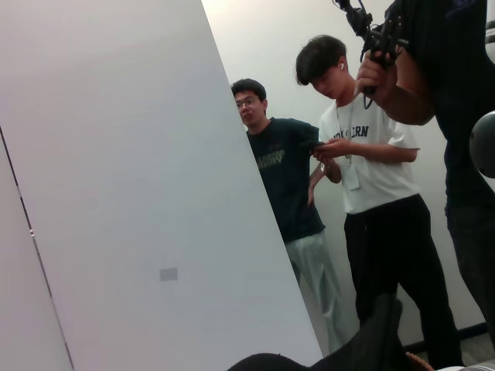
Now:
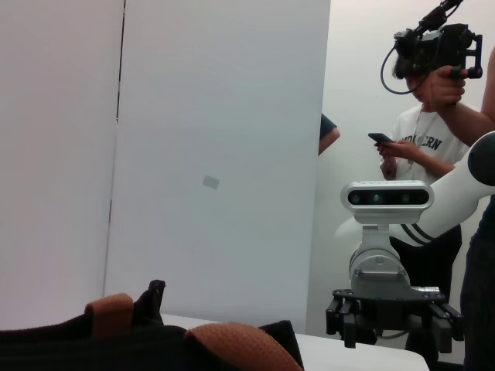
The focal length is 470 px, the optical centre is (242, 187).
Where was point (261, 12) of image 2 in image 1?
[149, 77]
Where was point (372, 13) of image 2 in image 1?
[255, 36]
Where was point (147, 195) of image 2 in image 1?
[104, 318]
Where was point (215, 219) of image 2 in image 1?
[190, 312]
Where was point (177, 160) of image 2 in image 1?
[122, 265]
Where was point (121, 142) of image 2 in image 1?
[52, 272]
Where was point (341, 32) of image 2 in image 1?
[235, 64]
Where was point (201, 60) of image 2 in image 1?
[105, 149]
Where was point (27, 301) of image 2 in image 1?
out of view
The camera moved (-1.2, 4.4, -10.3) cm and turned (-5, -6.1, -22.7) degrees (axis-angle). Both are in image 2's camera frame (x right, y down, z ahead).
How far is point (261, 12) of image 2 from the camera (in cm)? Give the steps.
Same point in image 1: (149, 77)
Lens distortion: small
Corrected for the turn = (149, 77) rotated by (5, 6.1, 22.7) degrees = (255, 17)
Disparity in x = 255 − 261 = -6 px, too small to triangulate
Depth by eye ≈ 88.7 cm
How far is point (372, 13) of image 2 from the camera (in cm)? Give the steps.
Same point in image 1: (255, 36)
Lens distortion: small
Corrected for the turn = (255, 36) rotated by (5, 6.1, 22.7) degrees = (374, 15)
Disparity in x = 374 − 372 = 2 px, too small to triangulate
Depth by eye ≈ 221.5 cm
